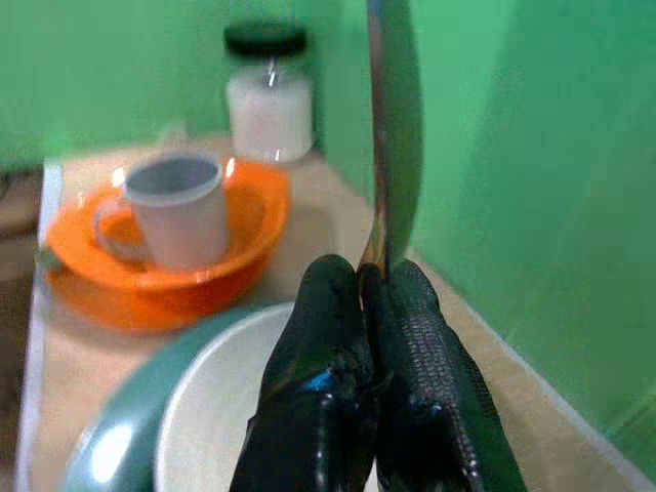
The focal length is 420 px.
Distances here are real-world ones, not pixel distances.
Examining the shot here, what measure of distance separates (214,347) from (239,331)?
0.052 feet

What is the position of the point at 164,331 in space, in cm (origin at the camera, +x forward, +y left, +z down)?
(31.4, 12.5, 6.8)

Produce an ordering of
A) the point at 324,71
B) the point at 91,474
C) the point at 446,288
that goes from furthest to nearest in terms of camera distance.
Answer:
the point at 324,71 → the point at 446,288 → the point at 91,474

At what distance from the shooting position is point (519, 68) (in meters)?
0.24

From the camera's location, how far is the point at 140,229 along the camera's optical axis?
332mm

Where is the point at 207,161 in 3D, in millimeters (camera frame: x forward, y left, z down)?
(353, 104, -69)

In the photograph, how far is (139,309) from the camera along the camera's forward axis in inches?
12.44

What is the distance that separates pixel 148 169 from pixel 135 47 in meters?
0.23

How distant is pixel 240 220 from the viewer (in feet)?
1.21

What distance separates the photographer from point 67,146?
1.741 ft

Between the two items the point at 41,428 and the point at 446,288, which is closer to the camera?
the point at 41,428

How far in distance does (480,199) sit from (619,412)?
151 millimetres

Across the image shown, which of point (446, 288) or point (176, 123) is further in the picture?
point (176, 123)

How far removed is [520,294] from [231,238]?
0.771ft

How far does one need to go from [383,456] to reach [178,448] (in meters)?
0.18

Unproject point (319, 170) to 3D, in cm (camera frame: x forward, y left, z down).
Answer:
(50.3, 1.2, -8.7)

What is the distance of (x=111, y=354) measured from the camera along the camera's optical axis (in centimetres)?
30.1

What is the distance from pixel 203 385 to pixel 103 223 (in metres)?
0.19

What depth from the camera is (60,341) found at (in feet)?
1.02

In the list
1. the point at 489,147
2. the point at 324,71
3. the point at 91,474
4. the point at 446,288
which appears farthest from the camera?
the point at 324,71

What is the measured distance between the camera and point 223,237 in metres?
0.35

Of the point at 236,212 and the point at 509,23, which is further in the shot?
the point at 236,212

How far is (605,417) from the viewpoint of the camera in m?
0.24
